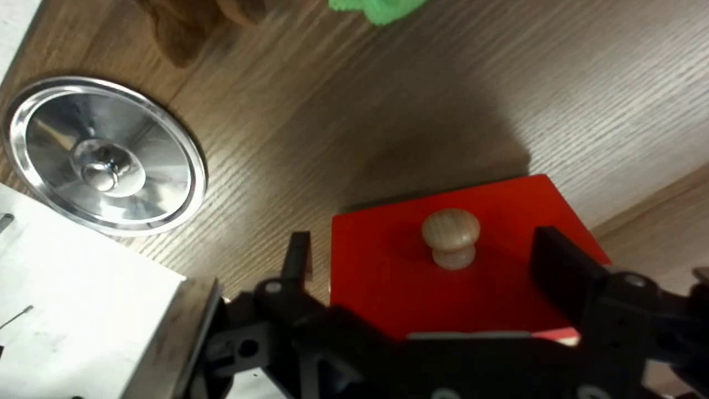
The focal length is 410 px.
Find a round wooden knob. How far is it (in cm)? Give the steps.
Pixel: (451, 236)
Edges: (450, 208), (450, 270)
Size in the image = 270 − 208 = 62 px
Real size ≈ 2.7 cm
Distance from the camera = focal length × real size / size in the image = 410 × 2.7 / 62 = 17.9 cm
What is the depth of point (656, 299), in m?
0.11
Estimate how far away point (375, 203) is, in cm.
23.2
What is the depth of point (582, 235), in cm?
17.1
